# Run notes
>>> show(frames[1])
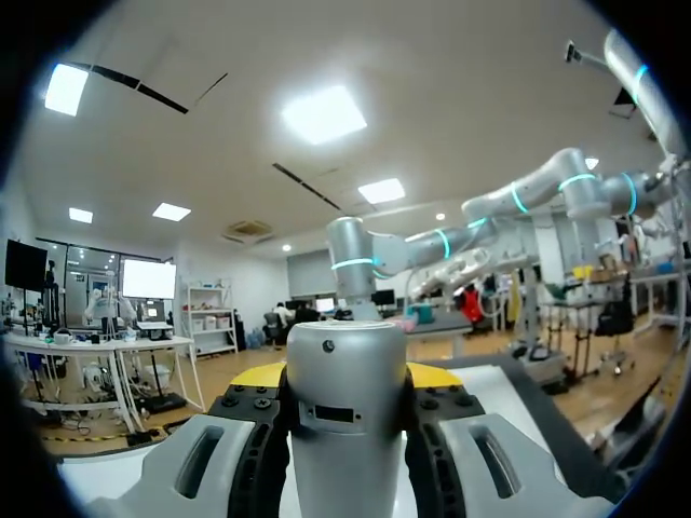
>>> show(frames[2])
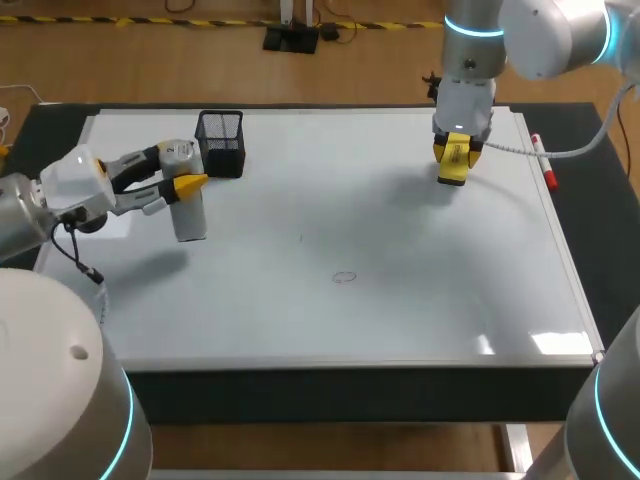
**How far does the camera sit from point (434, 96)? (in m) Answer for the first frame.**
1.5 meters

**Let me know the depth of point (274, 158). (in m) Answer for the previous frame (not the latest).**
2.3 meters

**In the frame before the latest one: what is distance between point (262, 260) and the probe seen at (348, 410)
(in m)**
6.0 meters

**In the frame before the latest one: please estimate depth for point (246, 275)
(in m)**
5.2 meters

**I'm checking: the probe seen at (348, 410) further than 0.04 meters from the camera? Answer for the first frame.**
Yep

